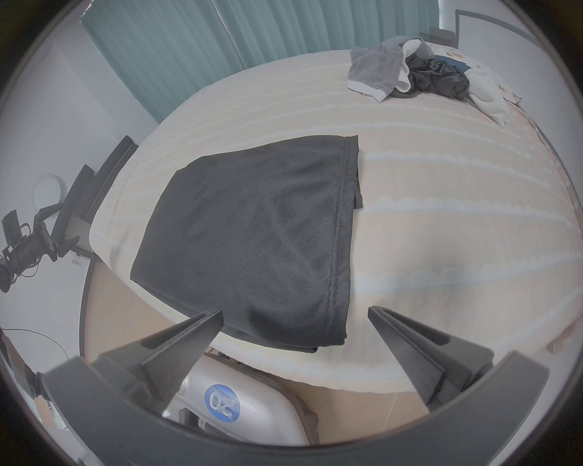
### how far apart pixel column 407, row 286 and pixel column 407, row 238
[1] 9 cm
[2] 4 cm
[2]

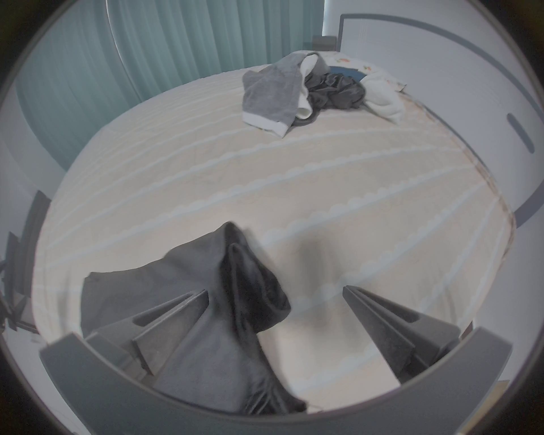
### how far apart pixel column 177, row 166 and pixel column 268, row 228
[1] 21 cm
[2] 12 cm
[1]

